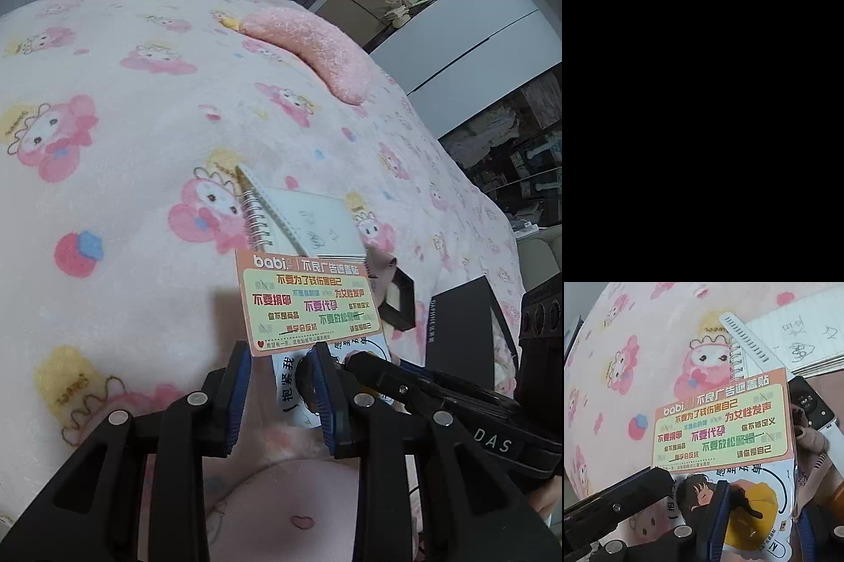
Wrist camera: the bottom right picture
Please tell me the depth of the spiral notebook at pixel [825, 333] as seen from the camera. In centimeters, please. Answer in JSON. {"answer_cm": 15.0}
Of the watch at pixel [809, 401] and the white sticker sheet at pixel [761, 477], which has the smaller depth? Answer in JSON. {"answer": "white sticker sheet"}
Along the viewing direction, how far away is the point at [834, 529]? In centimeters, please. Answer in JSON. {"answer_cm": 6.7}
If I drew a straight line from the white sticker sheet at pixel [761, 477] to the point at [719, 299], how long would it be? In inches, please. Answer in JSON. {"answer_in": 8.0}
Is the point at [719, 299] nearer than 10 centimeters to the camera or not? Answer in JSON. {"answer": false}
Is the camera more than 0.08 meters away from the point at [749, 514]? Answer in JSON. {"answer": true}
